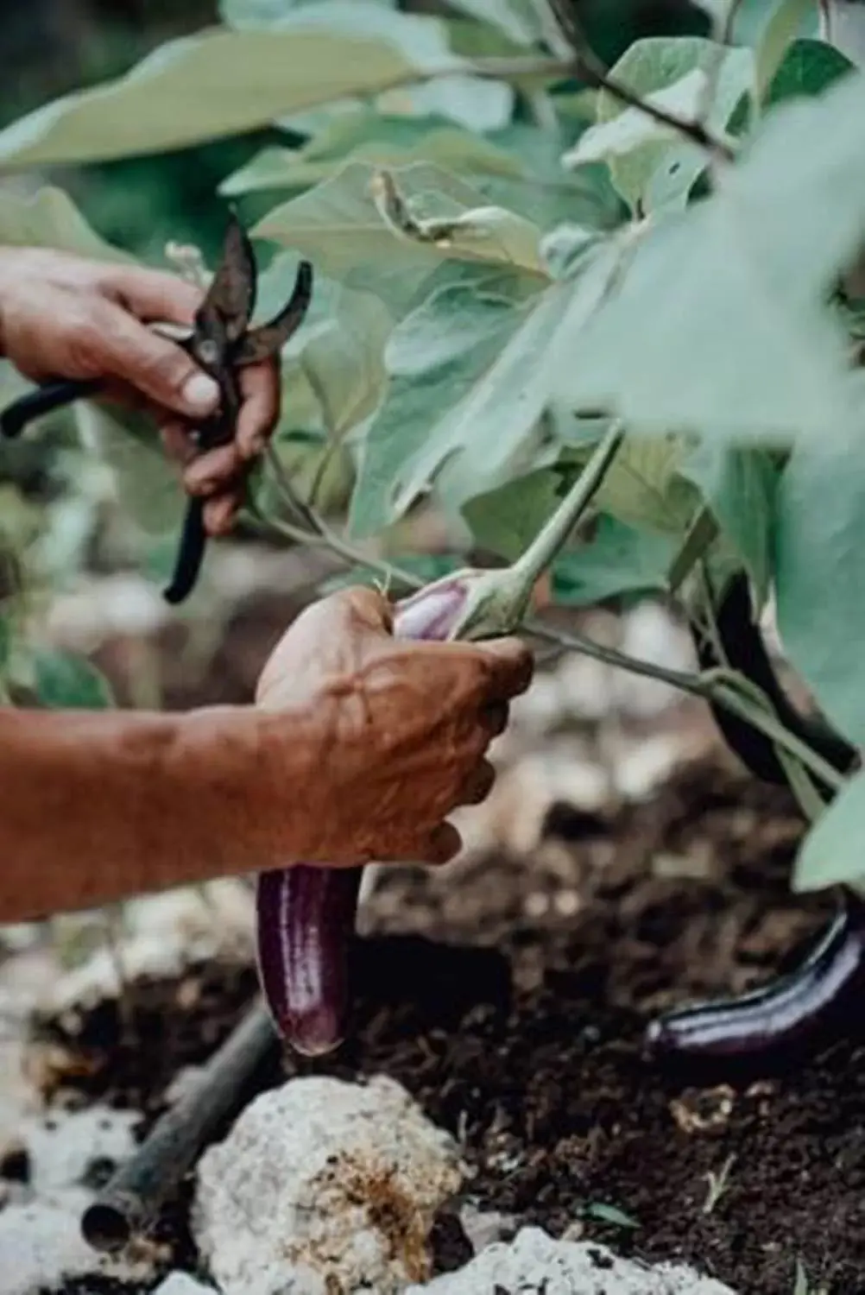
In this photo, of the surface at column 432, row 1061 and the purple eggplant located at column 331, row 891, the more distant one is the surface at column 432, row 1061.
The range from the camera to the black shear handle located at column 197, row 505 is 1.65 m.
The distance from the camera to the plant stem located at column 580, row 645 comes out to 1.55 m.
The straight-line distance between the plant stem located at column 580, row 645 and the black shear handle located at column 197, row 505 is 0.19 m.
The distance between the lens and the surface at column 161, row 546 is 1.83 m.
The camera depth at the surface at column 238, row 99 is 1.29 m.
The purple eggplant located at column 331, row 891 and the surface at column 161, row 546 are 0.41 m apart.
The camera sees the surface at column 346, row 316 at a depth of 1.64 m.
